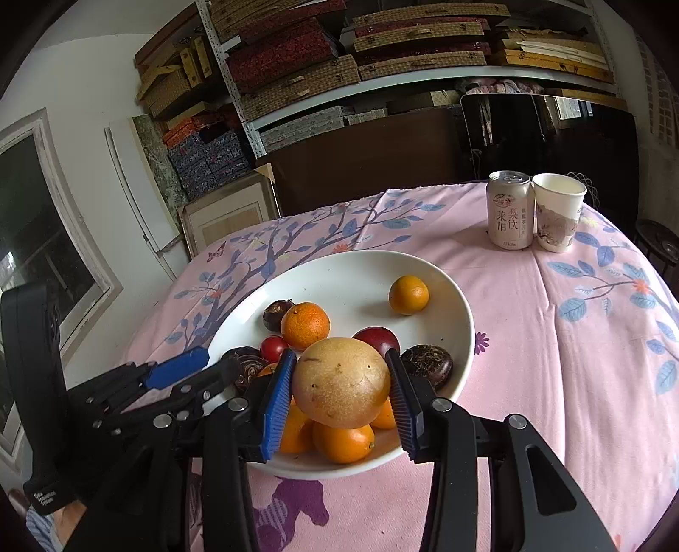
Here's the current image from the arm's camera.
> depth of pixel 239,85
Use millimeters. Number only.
804
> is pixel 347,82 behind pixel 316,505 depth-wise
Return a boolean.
true
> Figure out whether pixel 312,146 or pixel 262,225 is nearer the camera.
pixel 262,225
